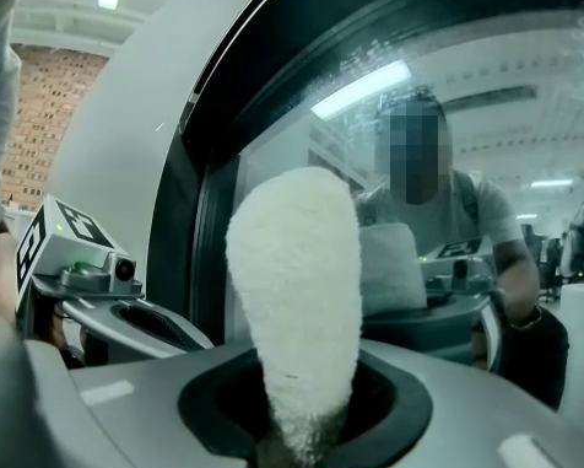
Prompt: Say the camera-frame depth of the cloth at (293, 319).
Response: 6.5 cm.

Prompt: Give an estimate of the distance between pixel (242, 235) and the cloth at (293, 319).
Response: 3.8 cm.

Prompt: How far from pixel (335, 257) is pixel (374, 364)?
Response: 4.9 cm.

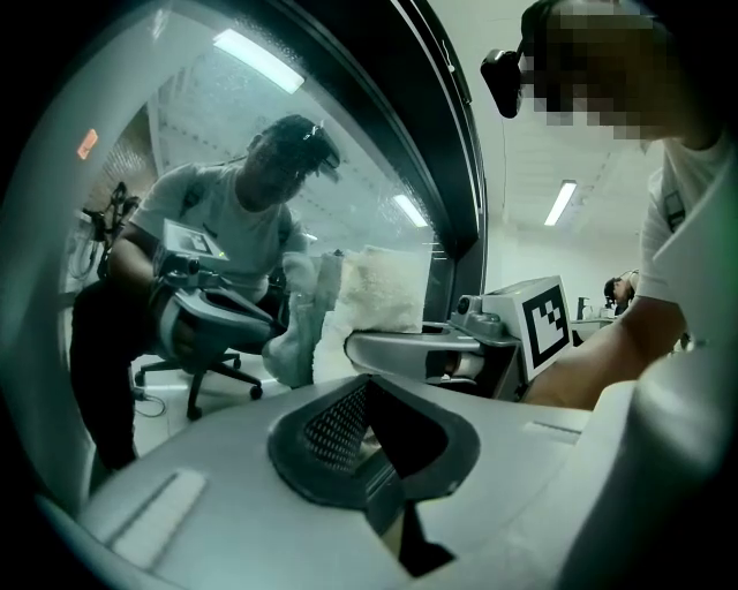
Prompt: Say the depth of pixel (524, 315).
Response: 9.9 cm.

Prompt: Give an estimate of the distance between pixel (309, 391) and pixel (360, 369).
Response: 5.0 cm.

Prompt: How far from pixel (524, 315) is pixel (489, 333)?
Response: 2.9 cm.

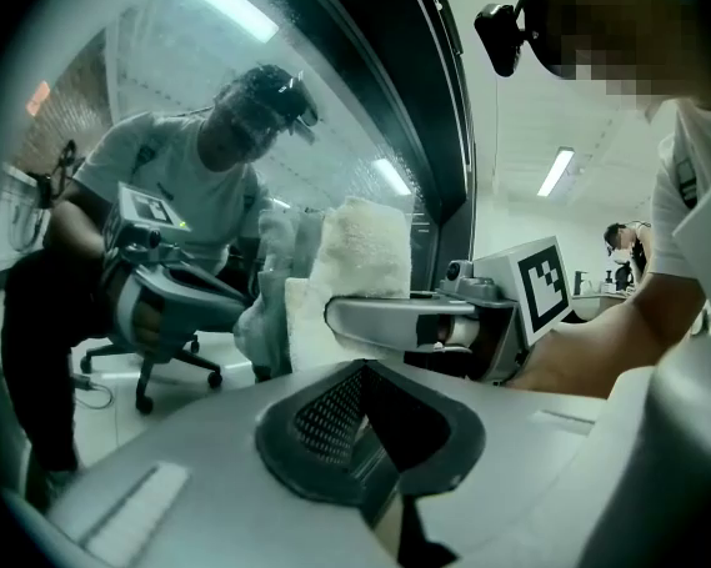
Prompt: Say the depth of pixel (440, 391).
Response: 6.8 cm.

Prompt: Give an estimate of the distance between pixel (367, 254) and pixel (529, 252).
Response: 11.7 cm.

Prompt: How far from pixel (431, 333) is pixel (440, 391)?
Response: 5.0 cm.

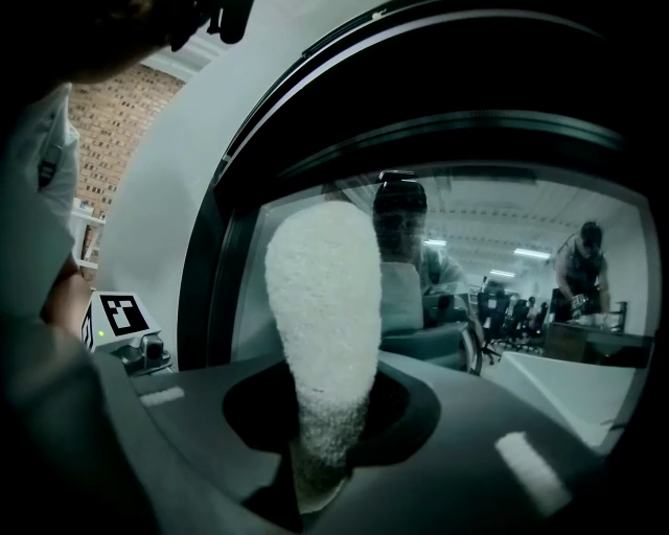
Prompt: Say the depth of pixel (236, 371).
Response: 5.7 cm.

